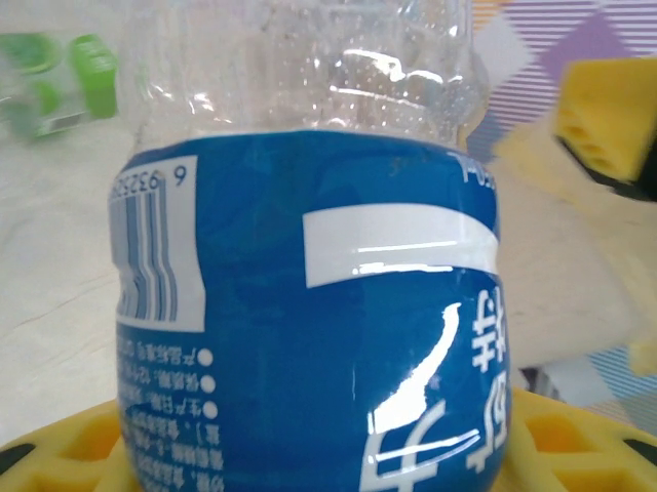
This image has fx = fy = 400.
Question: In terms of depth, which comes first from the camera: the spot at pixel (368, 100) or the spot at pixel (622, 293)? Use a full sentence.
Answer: Comparing how far the spot at pixel (368, 100) and the spot at pixel (622, 293) are from the camera, the nearer is the spot at pixel (368, 100).

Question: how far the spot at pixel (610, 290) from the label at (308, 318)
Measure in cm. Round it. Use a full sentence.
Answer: The direct distance between the spot at pixel (610, 290) and the label at (308, 318) works out to 37 cm.

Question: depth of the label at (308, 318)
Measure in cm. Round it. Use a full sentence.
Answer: Looking through the camera, the label at (308, 318) is about 5 cm away.

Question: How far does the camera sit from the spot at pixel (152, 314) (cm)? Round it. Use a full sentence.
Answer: The spot at pixel (152, 314) is at a depth of 6 cm.

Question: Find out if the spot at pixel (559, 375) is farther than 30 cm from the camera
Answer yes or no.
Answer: Yes

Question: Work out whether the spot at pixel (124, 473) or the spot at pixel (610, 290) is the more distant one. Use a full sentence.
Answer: From the camera's viewpoint, the farther of the spot at pixel (124, 473) and the spot at pixel (610, 290) is the spot at pixel (610, 290).

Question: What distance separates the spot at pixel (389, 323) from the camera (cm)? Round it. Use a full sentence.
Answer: The distance between the camera and the spot at pixel (389, 323) comes out to 5 cm.

